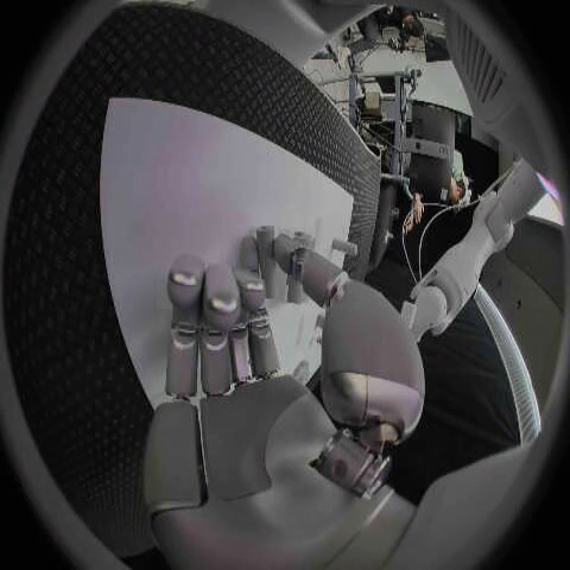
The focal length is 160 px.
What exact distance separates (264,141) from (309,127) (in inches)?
3.26

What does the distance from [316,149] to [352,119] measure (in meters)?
1.083

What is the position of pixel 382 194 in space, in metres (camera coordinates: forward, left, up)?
(1.065, -0.825, 0.588)

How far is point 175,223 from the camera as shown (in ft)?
0.285

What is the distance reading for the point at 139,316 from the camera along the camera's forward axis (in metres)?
0.080

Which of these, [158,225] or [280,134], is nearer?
[158,225]

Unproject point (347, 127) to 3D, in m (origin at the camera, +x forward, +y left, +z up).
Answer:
(0.228, -0.123, 0.233)

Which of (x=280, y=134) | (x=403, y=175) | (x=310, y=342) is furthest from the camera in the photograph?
(x=403, y=175)

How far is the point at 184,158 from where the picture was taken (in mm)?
78

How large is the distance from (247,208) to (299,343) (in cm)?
21.0

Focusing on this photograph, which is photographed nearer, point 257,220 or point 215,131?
point 215,131

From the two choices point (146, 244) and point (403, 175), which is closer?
point (146, 244)

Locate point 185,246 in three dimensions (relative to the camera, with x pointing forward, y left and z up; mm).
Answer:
(96, 64, 21)

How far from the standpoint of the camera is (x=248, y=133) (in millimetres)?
106

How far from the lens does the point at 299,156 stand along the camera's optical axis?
0.519ft

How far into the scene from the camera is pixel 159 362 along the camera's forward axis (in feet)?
0.319

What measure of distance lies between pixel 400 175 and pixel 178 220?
128.4 centimetres

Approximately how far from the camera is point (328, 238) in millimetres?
251

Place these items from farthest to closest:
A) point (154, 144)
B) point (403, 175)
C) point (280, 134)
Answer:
point (403, 175), point (280, 134), point (154, 144)

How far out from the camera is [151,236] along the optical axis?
0.077 meters

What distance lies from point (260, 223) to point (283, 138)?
0.076 meters

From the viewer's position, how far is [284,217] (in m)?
0.162

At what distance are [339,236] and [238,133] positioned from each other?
238 millimetres
